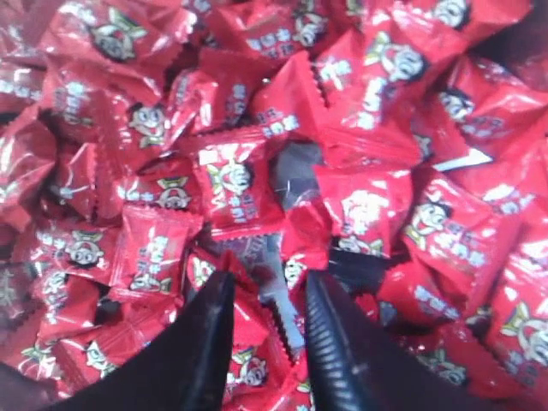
<question>From this vantage point, how far off is the surface at (242, 195)?</question>
<answer>roughly 14.4 centimetres</answer>
<question>Depth ordering question: the surface at (484, 38) in front of the surface at (143, 157) relative to the camera? Return a boolean.</question>
<answer>true</answer>
<question>Of the surface at (341, 215) and the surface at (14, 233), which is a longer way from the camera?</question>
<answer>the surface at (14, 233)</answer>
<question>Would you say the surface at (522, 178) lies more than 5 centimetres from where the camera is? Return a boolean.</question>
<answer>true</answer>
<question>depth from camera for the surface at (204, 238)</question>
<answer>roughly 16.4 centimetres</answer>
